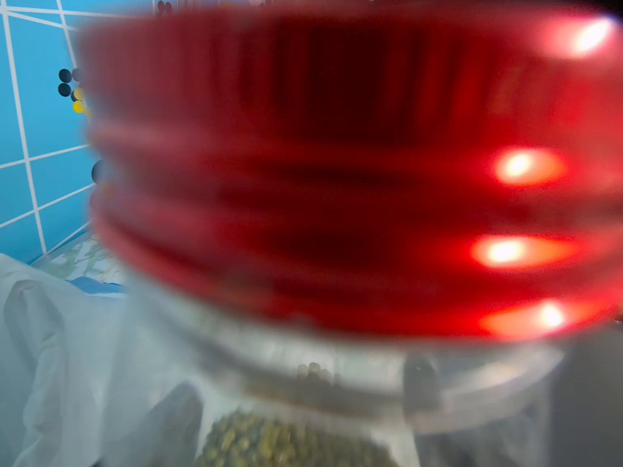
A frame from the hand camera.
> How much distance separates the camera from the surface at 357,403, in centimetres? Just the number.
7.4
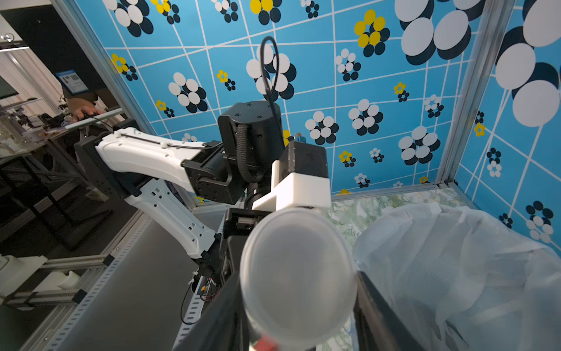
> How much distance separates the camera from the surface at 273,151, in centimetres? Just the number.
22.5
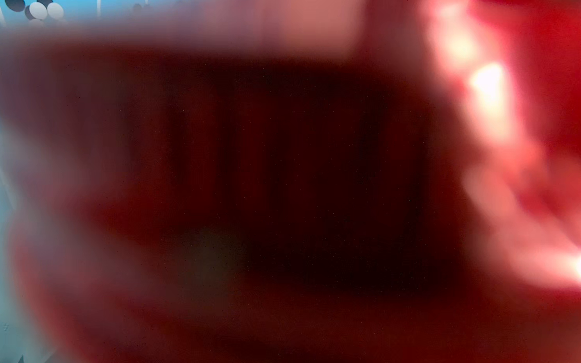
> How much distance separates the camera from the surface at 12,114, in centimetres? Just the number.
5.0
